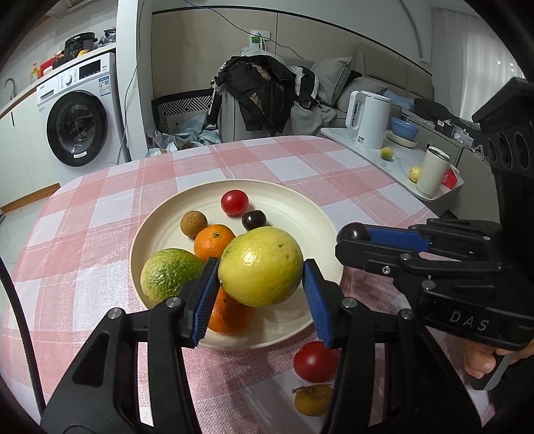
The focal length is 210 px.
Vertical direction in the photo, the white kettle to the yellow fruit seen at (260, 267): down.
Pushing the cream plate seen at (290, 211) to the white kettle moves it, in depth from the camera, farther
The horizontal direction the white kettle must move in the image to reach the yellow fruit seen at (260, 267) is left.
